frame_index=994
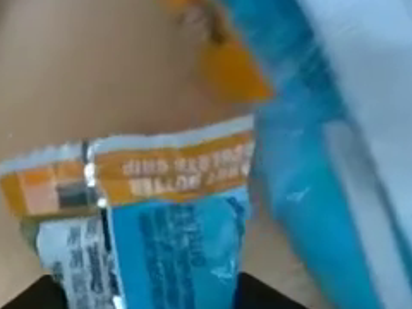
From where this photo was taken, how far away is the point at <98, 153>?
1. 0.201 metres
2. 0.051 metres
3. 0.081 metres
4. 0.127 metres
3
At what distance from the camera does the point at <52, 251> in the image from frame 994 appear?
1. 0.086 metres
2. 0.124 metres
1
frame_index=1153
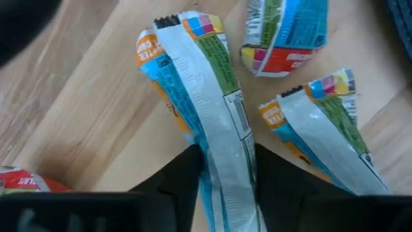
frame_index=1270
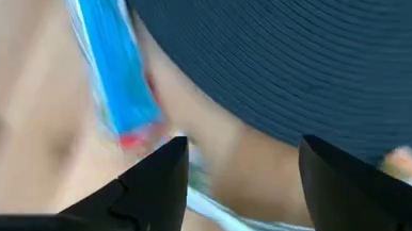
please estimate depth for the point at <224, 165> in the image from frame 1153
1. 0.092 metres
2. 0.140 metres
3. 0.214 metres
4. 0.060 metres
1
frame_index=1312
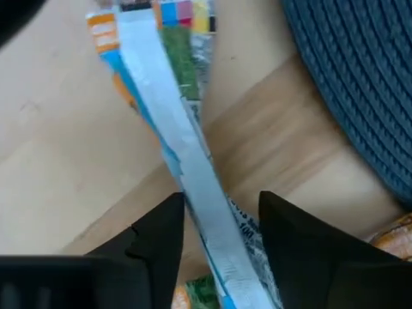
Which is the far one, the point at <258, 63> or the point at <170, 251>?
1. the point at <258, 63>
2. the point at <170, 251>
1
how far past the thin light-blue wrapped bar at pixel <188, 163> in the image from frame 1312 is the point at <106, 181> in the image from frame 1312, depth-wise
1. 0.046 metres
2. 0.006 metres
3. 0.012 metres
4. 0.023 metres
4
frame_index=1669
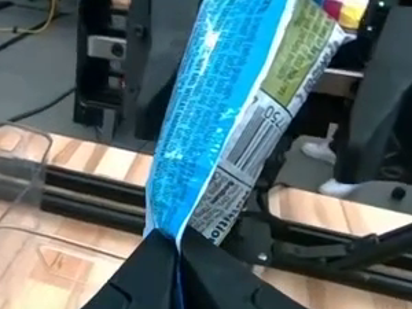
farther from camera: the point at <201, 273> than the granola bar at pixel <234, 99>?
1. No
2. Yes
1
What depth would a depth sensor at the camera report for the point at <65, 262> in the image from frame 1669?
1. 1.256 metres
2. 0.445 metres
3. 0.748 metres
2
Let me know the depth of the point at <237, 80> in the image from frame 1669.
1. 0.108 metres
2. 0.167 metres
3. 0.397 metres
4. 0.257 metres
1
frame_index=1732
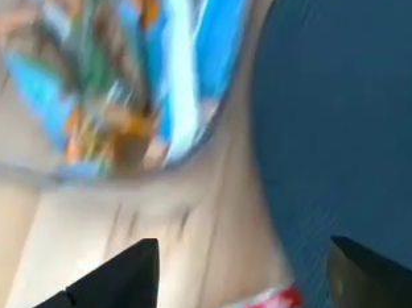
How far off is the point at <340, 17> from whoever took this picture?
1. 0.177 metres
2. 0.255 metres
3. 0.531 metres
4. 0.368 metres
2
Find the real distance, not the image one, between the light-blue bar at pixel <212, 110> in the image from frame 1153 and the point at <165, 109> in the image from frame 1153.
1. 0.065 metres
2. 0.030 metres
2
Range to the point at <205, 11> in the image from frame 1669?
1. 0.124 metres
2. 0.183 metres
1
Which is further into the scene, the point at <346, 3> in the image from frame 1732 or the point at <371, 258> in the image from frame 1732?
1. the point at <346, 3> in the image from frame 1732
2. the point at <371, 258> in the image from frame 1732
1
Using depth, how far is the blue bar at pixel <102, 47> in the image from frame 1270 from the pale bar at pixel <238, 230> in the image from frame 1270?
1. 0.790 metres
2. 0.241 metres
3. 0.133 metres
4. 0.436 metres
3
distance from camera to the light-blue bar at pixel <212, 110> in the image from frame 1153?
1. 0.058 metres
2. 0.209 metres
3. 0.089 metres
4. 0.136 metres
3
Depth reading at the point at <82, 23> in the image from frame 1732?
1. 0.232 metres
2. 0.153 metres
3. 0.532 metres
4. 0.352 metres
1
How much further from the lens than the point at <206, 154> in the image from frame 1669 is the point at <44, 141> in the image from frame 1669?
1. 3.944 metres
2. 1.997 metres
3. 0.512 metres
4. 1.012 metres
3
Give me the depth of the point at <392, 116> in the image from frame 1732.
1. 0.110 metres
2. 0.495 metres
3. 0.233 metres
3
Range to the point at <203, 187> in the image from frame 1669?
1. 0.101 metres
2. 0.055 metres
1
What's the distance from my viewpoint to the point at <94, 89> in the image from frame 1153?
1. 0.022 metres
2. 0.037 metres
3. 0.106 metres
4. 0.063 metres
3
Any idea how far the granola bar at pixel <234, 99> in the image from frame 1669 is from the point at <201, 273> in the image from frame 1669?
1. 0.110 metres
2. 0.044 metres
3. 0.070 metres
2
